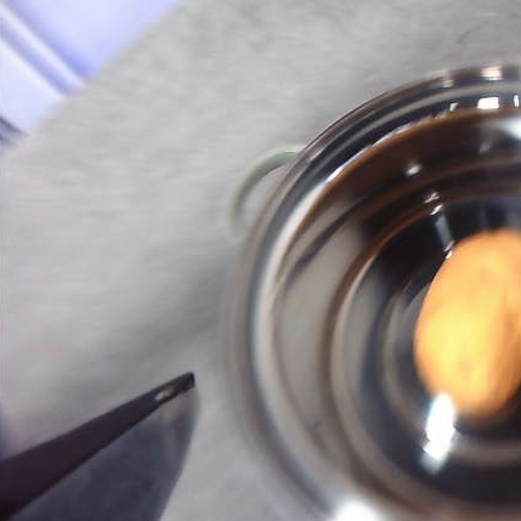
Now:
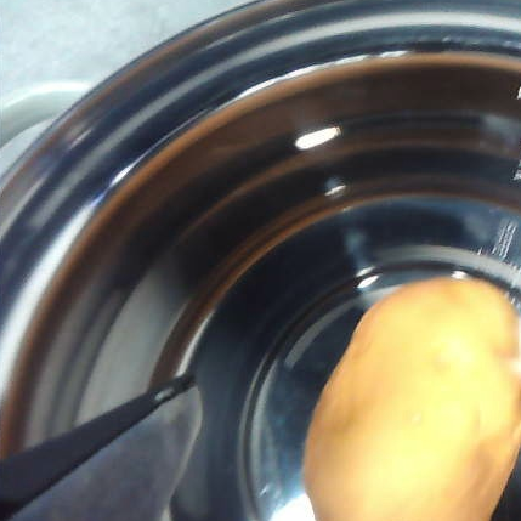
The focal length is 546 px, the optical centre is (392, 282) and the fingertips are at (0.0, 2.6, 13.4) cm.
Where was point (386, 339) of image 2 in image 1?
[457, 266]
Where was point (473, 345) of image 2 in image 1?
[502, 265]
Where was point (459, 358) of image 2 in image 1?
[495, 272]
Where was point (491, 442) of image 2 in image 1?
[513, 314]
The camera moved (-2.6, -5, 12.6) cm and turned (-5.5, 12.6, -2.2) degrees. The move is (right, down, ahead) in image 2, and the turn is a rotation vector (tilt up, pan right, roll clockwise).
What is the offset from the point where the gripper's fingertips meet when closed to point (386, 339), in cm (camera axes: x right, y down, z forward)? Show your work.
In image 1: (457, 266)
Lens distortion: small
Corrected for the turn = (457, 266) rotated by (5.5, -12.6, 2.2) degrees = (338, 213)
Parallax in y = 213 - 339 = -126 px
Pixels from centre = 213 - 282 = -69 px
Depth = (focal length * move down - pixels from centre * move ahead) / parallax = (546 * (-5) - (-69) * 12.6) / (-126) = (-2730 - (-869.4)) / (-126) = -1860.6 / (-126) = 14.8 cm
Right of the camera = (x - centre x) * depth / focal length = (386 - 392) * 14.8 / 546 = -0.2 cm
Down from the camera = (y - centre y) * depth / focal length = (339 - 282) * 14.8 / 546 = 1.5 cm
From the fingertips = (right, down, depth) - fingertips = (-0.2, 1.5, 14.8) - (0.0, 2.6, 13.4) = (-0.2, -1.1, 1.4) cm
Is that point where the fingertips would close? no
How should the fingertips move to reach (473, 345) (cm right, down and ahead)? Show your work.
In image 1: (502, 265)
Lens distortion: small
Corrected for the turn = (502, 265) rotated by (5.5, -12.6, 2.2) degrees = (382, 215)
Parallax in y = 215 - 345 = -130 px
Pixels from centre = 215 - 282 = -67 px
Depth = (focal length * move down - pixels from centre * move ahead) / parallax = (546 * (-5) - (-67) * 12.6) / (-130) = (-2730 - (-844.2)) / (-130) = -1885.8 / (-130) = 14.5 cm
Right of the camera = (x - centre x) * depth / focal length = (473 - 392) * 14.5 / 546 = 2.2 cm
Down from the camera = (y - centre y) * depth / focal length = (345 - 282) * 14.5 / 546 = 1.7 cm
From the fingertips = (right, down, depth) - fingertips = (2.2, 1.7, 14.5) - (0.0, 2.6, 13.4) = (2.2, -0.9, 1.1) cm
Is that point where the fingertips would close? maybe
